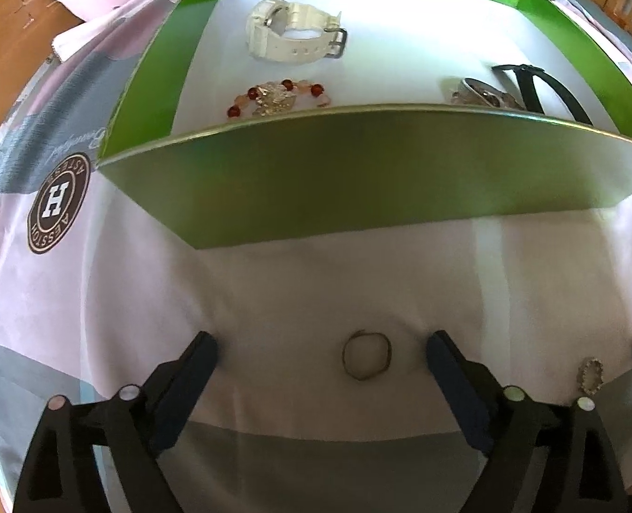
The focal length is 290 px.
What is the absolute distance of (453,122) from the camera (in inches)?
2.35

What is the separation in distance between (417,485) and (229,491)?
0.08 meters

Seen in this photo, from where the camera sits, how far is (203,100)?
156 mm

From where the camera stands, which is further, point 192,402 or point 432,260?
point 432,260

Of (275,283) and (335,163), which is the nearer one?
(335,163)

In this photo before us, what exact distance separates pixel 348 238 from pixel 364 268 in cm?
1.5

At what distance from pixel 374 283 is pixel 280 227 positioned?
0.04 meters

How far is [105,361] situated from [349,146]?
0.481 ft

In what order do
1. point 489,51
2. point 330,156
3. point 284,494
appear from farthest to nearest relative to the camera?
point 489,51 → point 284,494 → point 330,156

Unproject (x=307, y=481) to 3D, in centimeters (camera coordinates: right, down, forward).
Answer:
(-0.4, 9.4, 9.4)

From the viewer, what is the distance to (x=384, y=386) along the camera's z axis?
4.14 inches

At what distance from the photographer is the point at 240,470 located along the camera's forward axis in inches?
3.77

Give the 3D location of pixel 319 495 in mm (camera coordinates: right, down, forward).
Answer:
(1, 101, 91)

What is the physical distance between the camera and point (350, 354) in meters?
0.11

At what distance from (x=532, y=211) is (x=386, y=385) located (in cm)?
11.6

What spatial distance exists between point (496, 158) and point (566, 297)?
9.7 centimetres

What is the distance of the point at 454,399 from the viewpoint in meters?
0.08

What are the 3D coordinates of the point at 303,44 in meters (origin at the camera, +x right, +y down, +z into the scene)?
(-0.008, -0.128, 0.141)

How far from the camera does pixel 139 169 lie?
6.4 centimetres

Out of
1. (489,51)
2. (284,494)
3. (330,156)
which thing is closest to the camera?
(330,156)

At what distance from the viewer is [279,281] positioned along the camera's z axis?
120 mm

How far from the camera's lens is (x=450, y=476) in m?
0.09

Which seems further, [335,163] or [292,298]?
[292,298]
